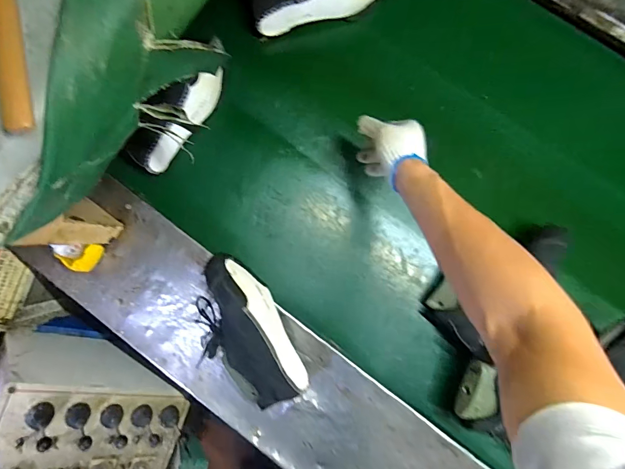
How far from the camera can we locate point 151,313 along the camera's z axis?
67.8 cm

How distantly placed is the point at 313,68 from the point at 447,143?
0.316 m

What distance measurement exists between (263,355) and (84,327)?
0.525 meters

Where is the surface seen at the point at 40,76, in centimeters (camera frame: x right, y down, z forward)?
(-26.6, -15.5, 32.9)

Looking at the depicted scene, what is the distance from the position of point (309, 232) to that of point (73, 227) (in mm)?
416

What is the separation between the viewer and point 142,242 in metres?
0.673

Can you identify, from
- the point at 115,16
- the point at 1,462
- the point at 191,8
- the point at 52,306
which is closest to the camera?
the point at 115,16

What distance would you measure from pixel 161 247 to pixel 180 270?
0.180 ft

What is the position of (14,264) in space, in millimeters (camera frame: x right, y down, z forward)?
(-619, 61, 708)

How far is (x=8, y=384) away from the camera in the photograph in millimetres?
555

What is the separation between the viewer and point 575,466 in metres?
0.234

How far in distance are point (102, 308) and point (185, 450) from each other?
0.356 m

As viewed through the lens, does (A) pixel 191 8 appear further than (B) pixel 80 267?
No

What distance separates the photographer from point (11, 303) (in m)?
0.717

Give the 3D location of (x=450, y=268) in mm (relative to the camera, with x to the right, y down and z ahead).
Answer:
(154, 37, 451)

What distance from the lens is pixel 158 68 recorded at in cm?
41.7

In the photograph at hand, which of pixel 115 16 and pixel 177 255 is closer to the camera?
pixel 115 16

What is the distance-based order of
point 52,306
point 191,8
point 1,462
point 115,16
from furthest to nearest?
point 52,306 → point 1,462 → point 191,8 → point 115,16

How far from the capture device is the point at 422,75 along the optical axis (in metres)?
0.786

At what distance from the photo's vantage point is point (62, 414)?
61.3cm

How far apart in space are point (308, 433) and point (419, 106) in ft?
2.171

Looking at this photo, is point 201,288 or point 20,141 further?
point 201,288

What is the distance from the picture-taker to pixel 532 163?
2.517ft
